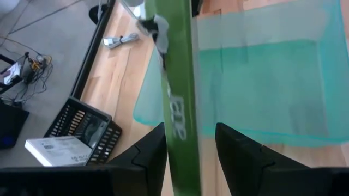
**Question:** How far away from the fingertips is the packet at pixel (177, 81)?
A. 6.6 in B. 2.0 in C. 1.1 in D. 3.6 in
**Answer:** B.

